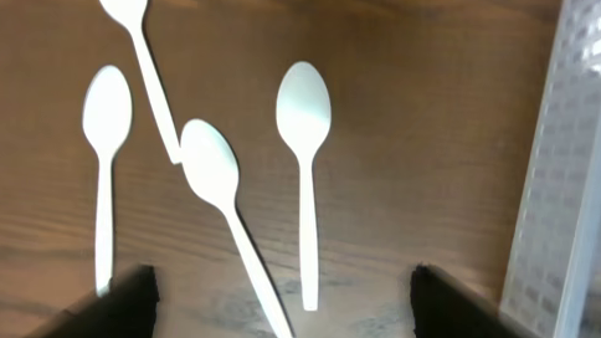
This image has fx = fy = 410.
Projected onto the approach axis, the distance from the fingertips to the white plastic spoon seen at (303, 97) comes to 193 mm.
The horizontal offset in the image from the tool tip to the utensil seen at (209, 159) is 49 mm left.
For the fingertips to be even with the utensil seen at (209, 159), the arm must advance 180 mm.
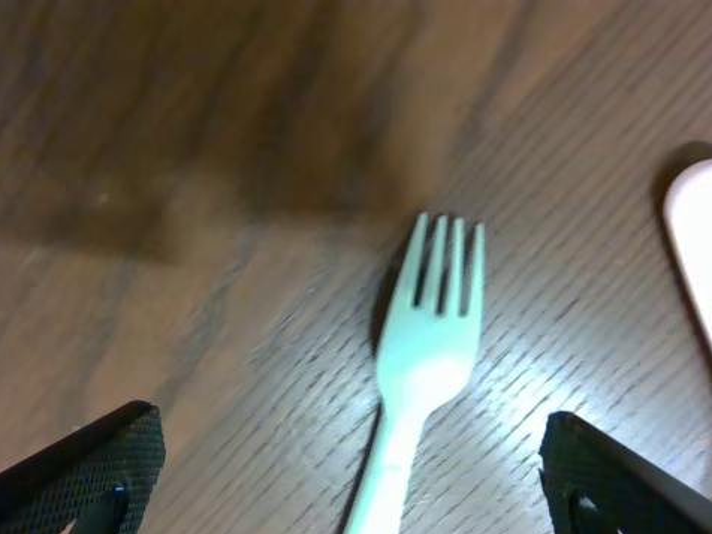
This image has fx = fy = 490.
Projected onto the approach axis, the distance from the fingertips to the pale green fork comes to 33 mm.
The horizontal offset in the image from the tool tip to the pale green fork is 20 mm right.
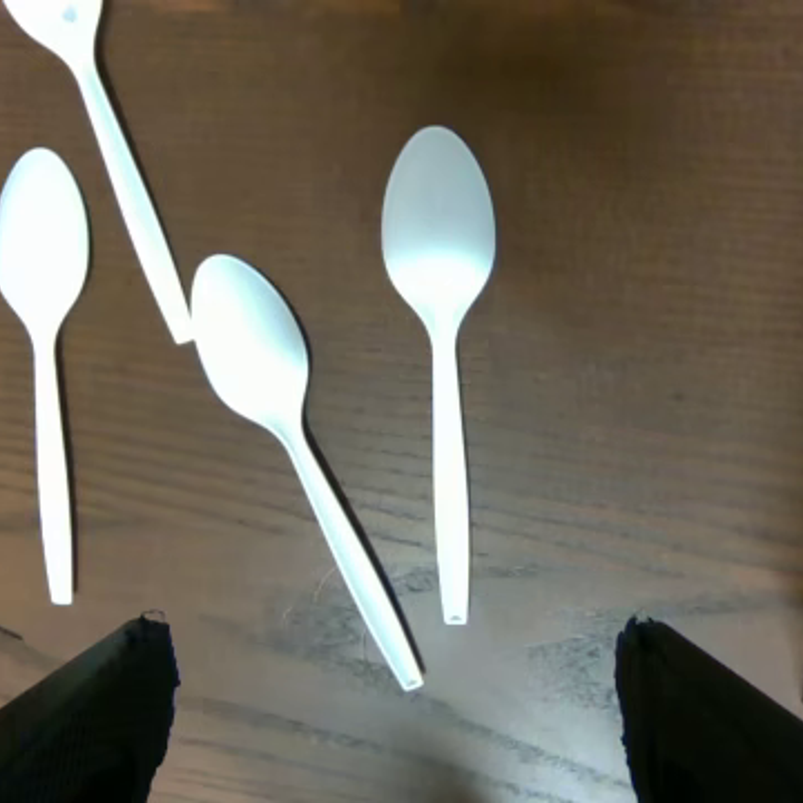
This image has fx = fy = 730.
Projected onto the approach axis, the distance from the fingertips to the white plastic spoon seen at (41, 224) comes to 191 mm.
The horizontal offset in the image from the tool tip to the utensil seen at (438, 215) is 17 mm right.
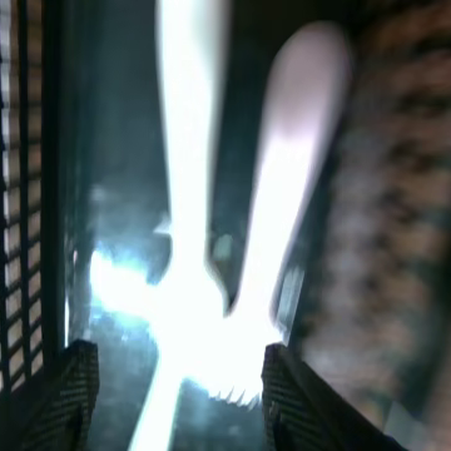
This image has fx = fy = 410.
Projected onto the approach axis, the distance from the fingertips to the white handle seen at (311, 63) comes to 82 mm.
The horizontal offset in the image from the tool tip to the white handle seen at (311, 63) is 47 mm right.
